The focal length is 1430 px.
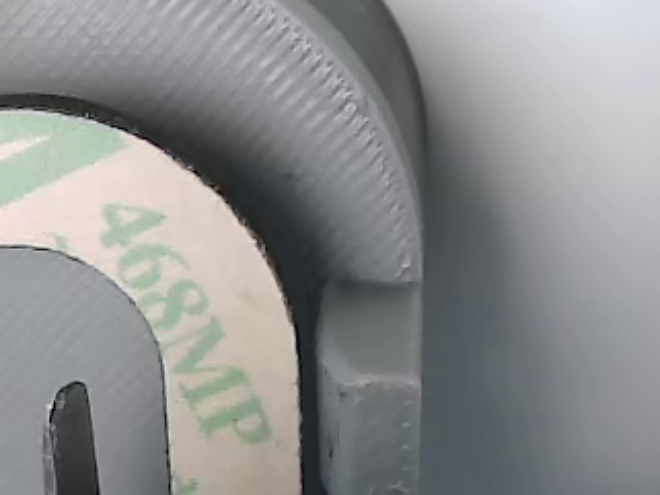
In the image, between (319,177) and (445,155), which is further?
(445,155)

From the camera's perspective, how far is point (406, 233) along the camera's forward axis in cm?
12.4

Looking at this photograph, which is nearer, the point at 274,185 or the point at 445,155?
the point at 274,185

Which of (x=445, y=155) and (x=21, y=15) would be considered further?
(x=445, y=155)

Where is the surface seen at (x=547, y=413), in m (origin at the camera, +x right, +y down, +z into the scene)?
(0.029, 0.022, 0.187)

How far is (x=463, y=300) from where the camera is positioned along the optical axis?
7.18 inches

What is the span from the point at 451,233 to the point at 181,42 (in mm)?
68

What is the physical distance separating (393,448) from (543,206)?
0.08 metres

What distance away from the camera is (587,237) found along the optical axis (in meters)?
0.18

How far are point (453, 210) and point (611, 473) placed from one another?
0.04 metres

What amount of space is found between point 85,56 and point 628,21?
77mm

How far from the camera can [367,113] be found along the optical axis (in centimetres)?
12.1

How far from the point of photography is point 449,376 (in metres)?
0.19

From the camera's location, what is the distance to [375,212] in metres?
0.12

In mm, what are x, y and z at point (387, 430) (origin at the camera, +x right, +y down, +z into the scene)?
(4, 14, 106)

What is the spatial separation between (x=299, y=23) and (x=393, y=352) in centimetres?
2.9

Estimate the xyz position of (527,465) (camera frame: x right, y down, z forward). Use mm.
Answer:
(27, 29, 189)

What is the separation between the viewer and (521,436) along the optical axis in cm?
18.8

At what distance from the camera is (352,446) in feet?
0.35

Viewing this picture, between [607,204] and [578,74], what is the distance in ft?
0.06

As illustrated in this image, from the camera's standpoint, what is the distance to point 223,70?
12.0 centimetres
